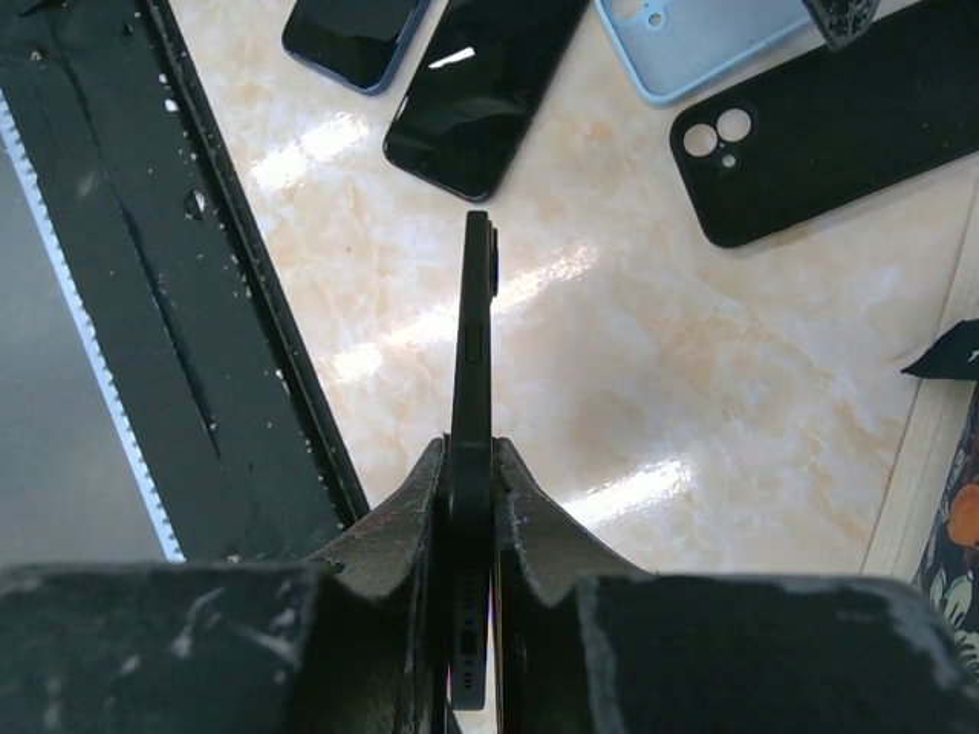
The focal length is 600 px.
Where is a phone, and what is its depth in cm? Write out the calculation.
Position in the image: (491, 60)
Opposite edges: (425, 51), (538, 105)
Size in the image = √((538 − 425)² + (105 − 51)²) = 125 px
Actual size ≈ 7.2 cm
Distance = focal length × actual size / size in the image = 600 × 7.2 / 125 = 34.6 cm
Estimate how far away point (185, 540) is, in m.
0.39
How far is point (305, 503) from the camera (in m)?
0.37
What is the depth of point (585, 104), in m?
0.32
